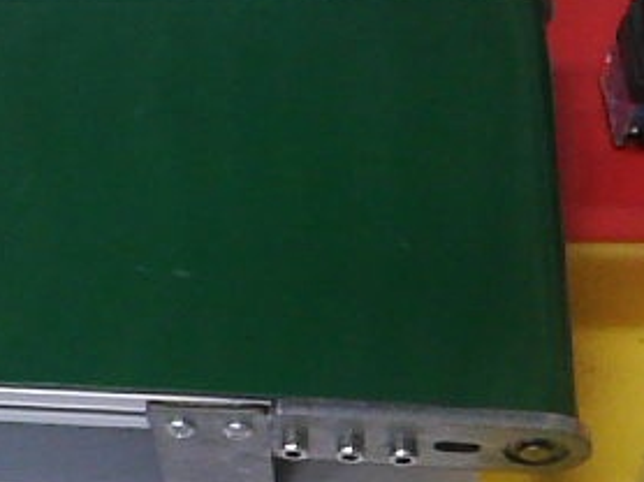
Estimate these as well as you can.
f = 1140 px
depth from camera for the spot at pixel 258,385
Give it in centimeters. 30.0cm
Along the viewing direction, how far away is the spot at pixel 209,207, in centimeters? 33.2cm
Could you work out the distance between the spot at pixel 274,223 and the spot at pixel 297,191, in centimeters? 1.3cm
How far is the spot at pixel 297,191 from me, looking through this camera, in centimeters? 33.5cm
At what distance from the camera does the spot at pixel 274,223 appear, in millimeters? 329mm
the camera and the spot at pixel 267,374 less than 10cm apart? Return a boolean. false
